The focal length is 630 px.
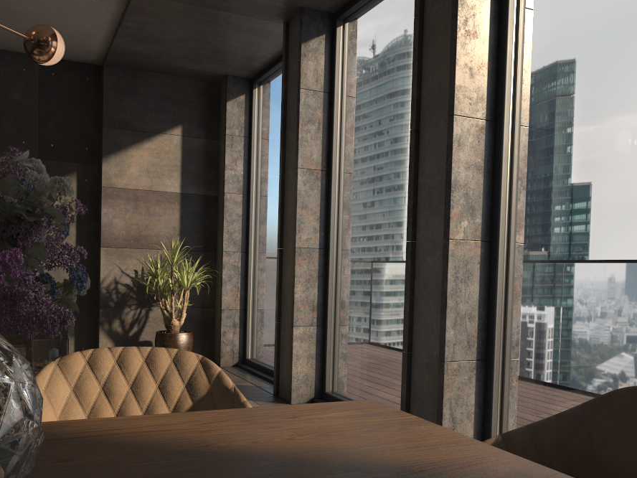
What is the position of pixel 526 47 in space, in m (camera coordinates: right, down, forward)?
(1.00, -0.92, 3.14)

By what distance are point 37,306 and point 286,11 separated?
4.82 metres

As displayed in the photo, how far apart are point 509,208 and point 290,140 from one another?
2.34 meters

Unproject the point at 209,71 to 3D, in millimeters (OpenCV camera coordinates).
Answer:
(-1103, -1679, 6567)

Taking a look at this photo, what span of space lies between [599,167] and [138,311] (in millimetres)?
4980

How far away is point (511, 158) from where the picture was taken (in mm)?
3176

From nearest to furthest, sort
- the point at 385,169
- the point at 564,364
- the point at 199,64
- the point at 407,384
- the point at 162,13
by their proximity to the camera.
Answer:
the point at 564,364 < the point at 407,384 < the point at 385,169 < the point at 162,13 < the point at 199,64

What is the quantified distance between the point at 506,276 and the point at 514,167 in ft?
1.76

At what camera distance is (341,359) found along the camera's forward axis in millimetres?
4704

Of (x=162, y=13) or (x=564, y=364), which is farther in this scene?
(x=162, y=13)

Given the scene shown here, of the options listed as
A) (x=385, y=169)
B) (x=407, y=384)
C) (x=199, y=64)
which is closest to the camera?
(x=407, y=384)

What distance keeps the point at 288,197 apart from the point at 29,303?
4549 millimetres

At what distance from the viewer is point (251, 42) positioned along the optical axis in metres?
5.72

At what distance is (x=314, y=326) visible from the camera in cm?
489

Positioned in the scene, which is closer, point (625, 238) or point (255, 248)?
point (625, 238)

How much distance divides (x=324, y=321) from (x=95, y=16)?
313cm

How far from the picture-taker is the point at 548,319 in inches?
113

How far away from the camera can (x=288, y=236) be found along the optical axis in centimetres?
505

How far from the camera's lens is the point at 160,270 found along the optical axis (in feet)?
20.2

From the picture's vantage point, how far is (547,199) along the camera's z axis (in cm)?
294

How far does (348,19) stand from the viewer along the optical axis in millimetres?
4884

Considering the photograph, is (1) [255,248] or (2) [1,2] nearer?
(2) [1,2]

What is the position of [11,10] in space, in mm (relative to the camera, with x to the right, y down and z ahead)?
(-2481, -1834, 5305)
